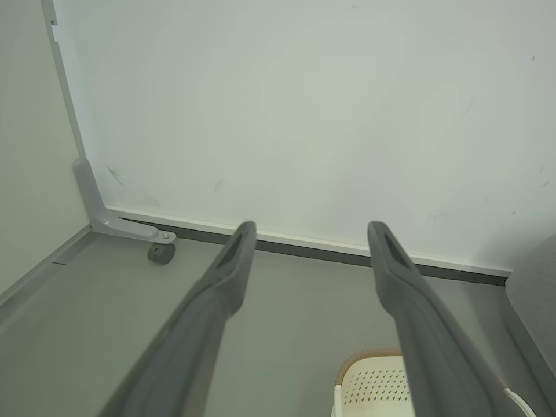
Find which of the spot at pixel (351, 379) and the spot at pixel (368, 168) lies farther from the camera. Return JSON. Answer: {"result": "spot at pixel (368, 168)"}
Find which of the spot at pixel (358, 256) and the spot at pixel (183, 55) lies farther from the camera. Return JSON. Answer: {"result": "spot at pixel (358, 256)"}
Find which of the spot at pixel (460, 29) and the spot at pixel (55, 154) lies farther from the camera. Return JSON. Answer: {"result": "spot at pixel (55, 154)"}
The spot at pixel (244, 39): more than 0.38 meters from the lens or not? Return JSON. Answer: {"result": true}
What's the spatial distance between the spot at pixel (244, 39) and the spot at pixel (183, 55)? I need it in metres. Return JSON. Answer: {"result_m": 0.125}
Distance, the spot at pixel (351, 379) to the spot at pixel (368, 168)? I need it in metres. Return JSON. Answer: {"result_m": 0.435}
